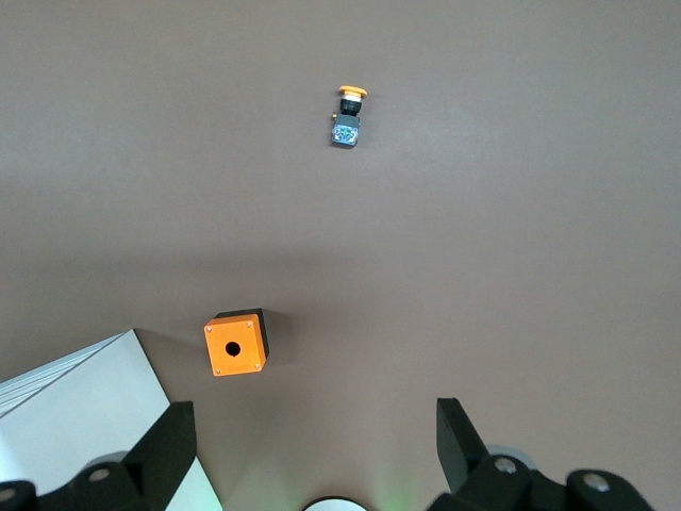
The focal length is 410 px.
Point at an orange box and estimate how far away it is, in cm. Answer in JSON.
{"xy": [235, 334], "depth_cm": 58.0}
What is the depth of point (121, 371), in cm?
57.5
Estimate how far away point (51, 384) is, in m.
0.45
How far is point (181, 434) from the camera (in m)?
0.14
